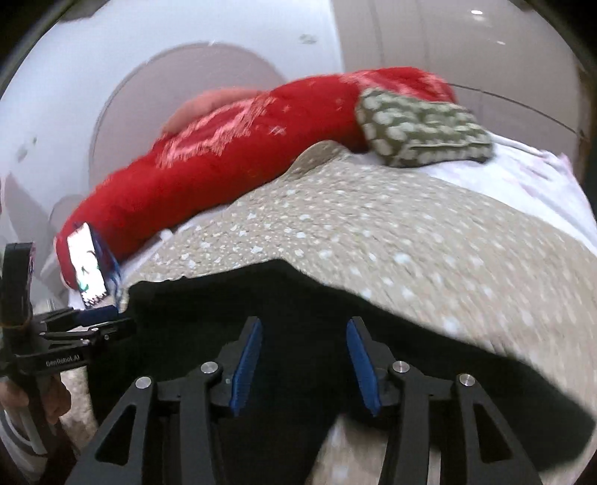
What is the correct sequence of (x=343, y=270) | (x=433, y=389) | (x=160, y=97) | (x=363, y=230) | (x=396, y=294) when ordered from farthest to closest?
(x=160, y=97) > (x=363, y=230) > (x=343, y=270) > (x=396, y=294) > (x=433, y=389)

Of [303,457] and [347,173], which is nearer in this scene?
[303,457]

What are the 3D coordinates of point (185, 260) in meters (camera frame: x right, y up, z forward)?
(-0.167, 0.005, 0.307)

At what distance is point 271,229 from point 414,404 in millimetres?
312

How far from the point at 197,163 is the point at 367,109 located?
0.383 meters

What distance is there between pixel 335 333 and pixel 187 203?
0.366m

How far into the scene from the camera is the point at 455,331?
0.168m

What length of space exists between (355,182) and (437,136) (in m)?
0.265

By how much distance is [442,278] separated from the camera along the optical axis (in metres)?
0.210

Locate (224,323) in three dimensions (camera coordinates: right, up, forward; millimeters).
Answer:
(-70, -55, 201)

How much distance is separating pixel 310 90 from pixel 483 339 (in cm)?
60.0

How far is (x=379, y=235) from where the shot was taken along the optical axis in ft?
0.908

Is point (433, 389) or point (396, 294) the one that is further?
point (396, 294)

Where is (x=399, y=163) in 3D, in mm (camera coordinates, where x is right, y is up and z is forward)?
(212, 217, 426)

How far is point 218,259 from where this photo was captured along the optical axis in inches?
12.14

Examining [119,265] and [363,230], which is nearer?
[363,230]

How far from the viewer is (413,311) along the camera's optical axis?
0.640 feet

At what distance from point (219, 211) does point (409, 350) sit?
1.294 feet

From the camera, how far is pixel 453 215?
0.280 metres

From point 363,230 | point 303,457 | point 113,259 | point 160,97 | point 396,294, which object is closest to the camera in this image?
point 303,457

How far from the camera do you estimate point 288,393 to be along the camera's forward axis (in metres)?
0.152

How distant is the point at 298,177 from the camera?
45.7cm

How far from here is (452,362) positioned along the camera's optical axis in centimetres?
13.6
